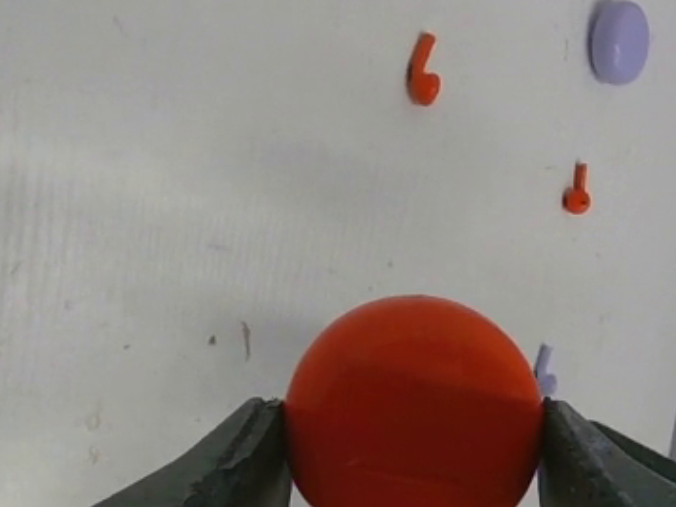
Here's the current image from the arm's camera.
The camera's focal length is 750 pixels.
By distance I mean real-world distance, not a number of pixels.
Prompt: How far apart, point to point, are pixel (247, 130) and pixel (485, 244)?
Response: 16.6 centimetres

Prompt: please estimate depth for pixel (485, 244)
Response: 40.8 centimetres

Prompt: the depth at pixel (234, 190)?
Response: 29.5 centimetres

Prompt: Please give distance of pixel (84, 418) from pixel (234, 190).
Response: 10.0 centimetres

